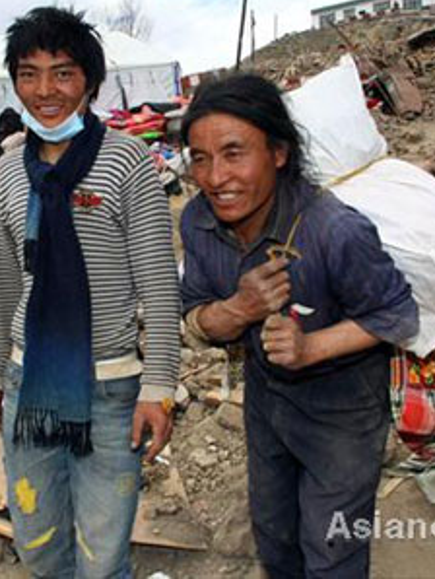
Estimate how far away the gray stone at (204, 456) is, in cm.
332.8
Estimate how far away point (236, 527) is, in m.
2.730
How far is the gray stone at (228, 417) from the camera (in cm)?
357.0
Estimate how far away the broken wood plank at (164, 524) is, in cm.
282.6
